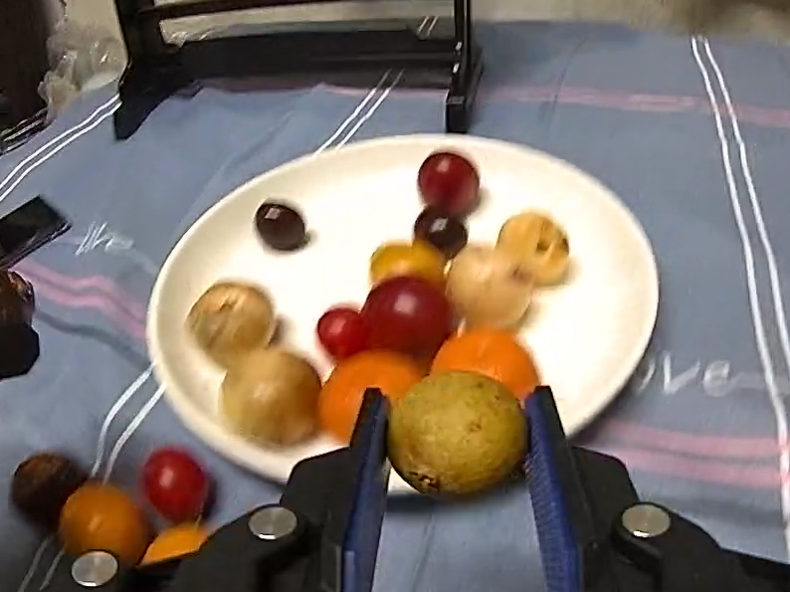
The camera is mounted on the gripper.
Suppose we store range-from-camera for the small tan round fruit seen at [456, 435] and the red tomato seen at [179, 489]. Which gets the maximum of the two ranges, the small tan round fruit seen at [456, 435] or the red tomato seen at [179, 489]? the red tomato
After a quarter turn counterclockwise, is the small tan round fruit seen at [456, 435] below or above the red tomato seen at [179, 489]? above
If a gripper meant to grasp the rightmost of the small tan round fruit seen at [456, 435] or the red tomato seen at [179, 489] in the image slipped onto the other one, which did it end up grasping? the red tomato
